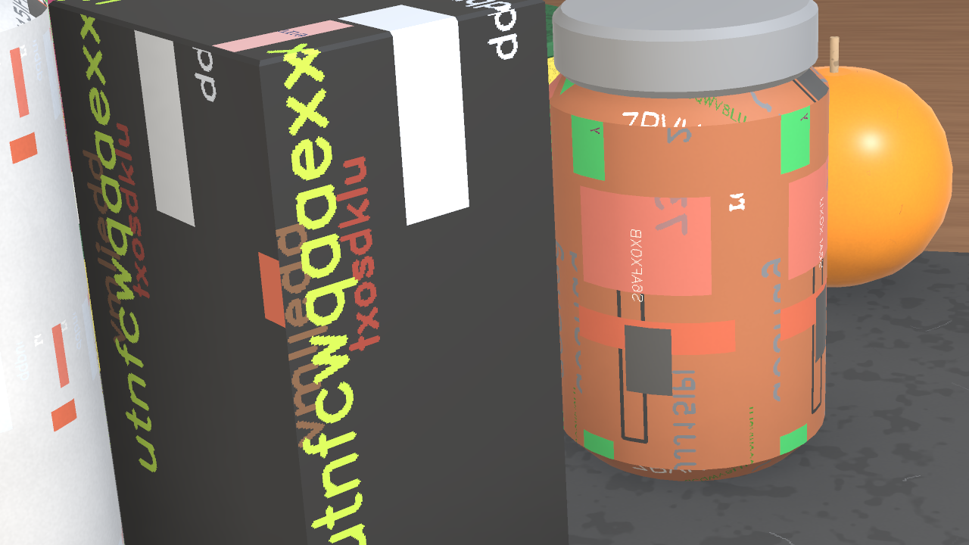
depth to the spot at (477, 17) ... 32.4 cm
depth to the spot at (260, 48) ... 30.6 cm
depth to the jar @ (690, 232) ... 39.0 cm
